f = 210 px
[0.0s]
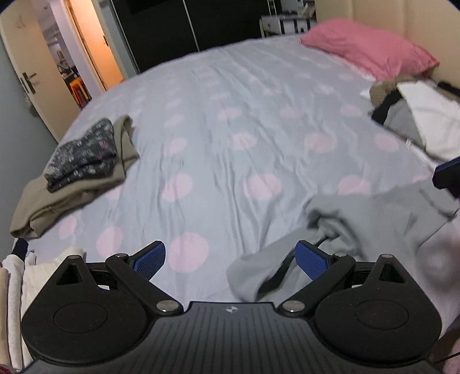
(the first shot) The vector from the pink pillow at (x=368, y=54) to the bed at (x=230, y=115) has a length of 67.9 cm.
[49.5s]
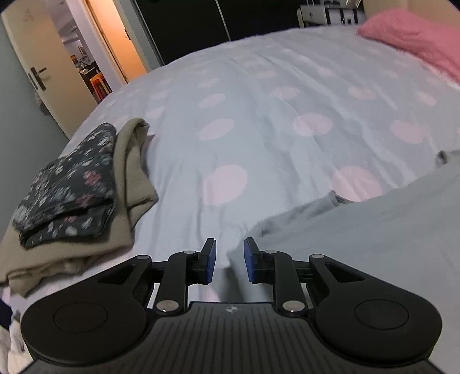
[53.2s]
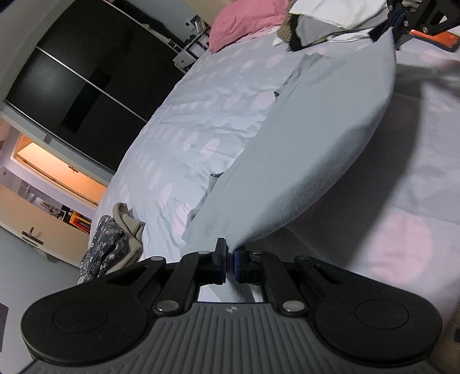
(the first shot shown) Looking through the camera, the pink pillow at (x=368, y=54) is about 62.4 cm away.
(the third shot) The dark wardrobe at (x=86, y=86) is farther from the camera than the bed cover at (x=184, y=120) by 96.4 cm.
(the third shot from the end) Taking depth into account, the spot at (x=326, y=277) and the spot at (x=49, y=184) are 62.4 cm apart.
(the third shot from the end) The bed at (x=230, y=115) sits 57.5 cm from the camera.
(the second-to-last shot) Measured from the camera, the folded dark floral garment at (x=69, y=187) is 23.5 cm away.
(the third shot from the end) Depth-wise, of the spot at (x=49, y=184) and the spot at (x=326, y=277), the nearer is the spot at (x=326, y=277).
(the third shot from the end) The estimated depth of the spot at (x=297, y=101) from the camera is 56.9 cm.
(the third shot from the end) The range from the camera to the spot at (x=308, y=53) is 88.9 cm.
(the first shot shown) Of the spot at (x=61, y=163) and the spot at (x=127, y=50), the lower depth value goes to the spot at (x=61, y=163).
